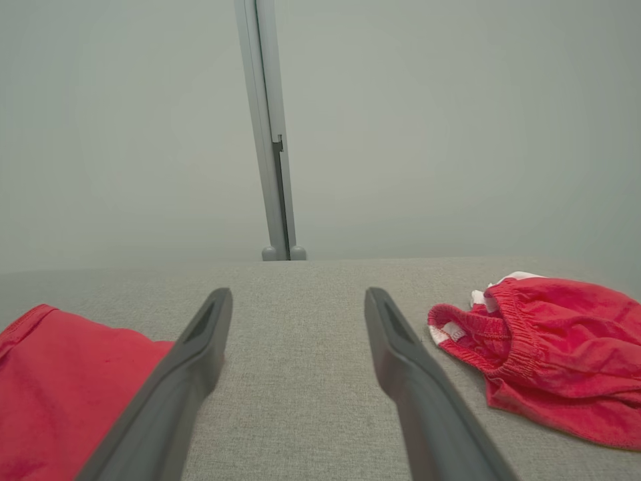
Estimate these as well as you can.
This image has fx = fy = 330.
**Between the spot at pixel (398,155) and the spot at pixel (68,46), what's the distance? Give it in centimeters.**
The distance is about 73.9 cm.

**Between the spot at pixel (482,55) and the spot at pixel (145,104), what's the distance? Give it in centimeters.**
The distance is about 68.6 cm.

**Between the spot at pixel (89,258) and the spot at pixel (134,113), what's the distance? Give it in centimeters.**
The distance is about 44.2 cm.

**What is the distance between the camera and the spot at pixel (482,55)? Give it in centimeters.**
Looks like 65.2 cm.

**camera to the spot at pixel (134,113) distance pls
Give it in centimeters.**
About 72.2 cm from the camera.

**What's the camera's distance to the spot at pixel (89,258)? Give it in centimeters.**
It's roughly 88.0 cm from the lens.

